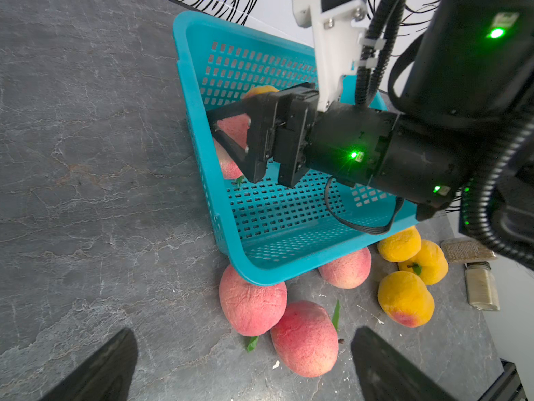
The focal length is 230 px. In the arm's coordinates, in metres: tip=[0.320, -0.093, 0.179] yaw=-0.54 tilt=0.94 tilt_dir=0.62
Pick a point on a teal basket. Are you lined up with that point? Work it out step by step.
Teal basket: pixel (278, 234)
Going straight down, the gripper lands at: (162, 316)
Gap right in the picture ≈ 0.151 m
Gap up in the picture ≈ 0.099 m
Picture right, in the arm's axes = (cos(yaw), sin(yaw)) = (cos(-0.54), sin(-0.54)) = (0.858, -0.514)
Picture up, in the arm's axes = (-sin(yaw), cos(yaw)) = (0.514, 0.858)
Move = gap right × picture right + gap up × picture up = 0.151 × (0.858, -0.514) + 0.099 × (0.514, 0.858) = (0.180, 0.007) m
Goal = tip + move = (0.320, -0.093) + (0.180, 0.007) = (0.500, -0.086) m
Length of the move = √(0.180² + 0.007²) = 0.180 m
Lined up (within 0.02 m)? 0.180 ≥ 0.02, so no
